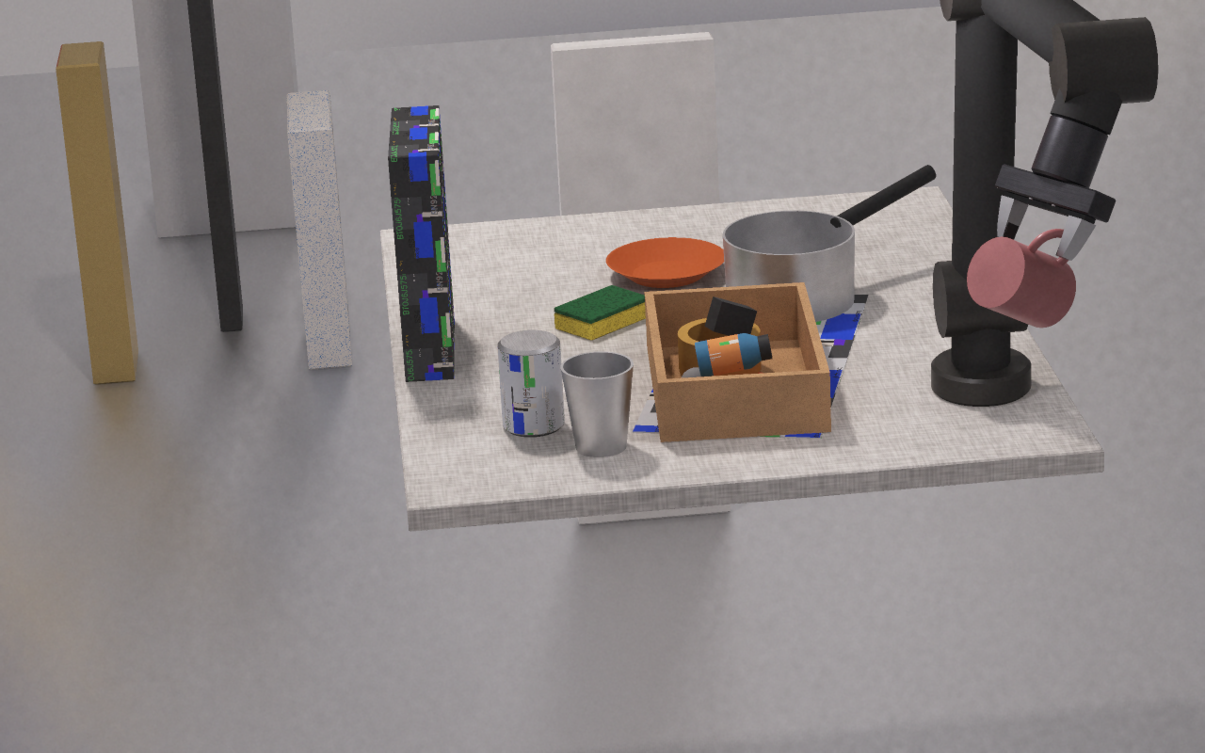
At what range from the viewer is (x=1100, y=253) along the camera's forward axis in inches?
256.43

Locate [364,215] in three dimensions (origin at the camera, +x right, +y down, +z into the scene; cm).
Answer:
(-53.2, -36.1, 697.0)

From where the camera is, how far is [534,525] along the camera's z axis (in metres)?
5.40

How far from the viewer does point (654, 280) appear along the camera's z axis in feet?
13.38

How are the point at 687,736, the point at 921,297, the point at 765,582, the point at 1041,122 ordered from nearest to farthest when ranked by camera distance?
the point at 921,297, the point at 687,736, the point at 765,582, the point at 1041,122

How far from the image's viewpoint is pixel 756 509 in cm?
541.9

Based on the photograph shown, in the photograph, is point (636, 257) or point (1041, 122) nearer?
point (636, 257)

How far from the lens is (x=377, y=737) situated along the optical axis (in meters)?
4.73

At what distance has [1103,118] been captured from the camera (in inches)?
131.37

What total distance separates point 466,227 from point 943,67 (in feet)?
11.92

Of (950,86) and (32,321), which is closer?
(32,321)

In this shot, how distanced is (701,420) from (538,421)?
19.4 cm

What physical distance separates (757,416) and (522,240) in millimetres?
776

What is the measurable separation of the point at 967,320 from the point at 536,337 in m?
0.51

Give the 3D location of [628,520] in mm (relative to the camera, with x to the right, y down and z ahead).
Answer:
(45, 249, 5398)

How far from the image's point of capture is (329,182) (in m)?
5.98

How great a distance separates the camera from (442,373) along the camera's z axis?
3844mm
